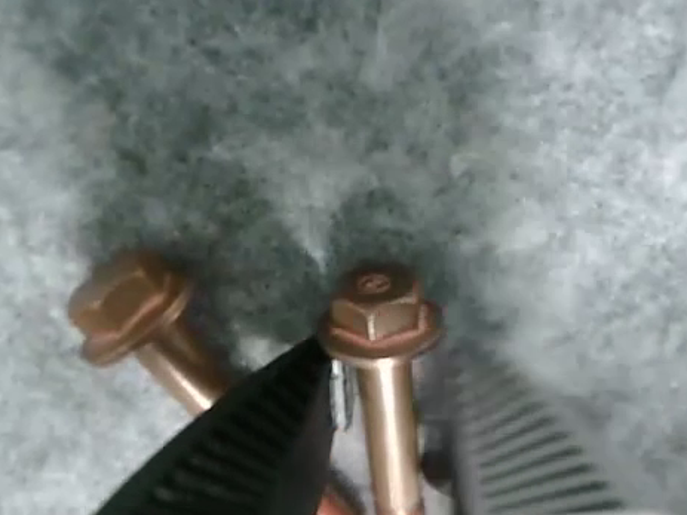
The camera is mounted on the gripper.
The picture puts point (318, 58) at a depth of 0.099 meters.
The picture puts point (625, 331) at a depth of 0.118 meters.
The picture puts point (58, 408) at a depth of 0.121 meters.
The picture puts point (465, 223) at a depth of 0.110 meters.
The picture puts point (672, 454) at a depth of 0.128 meters.
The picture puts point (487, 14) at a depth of 0.097 meters.
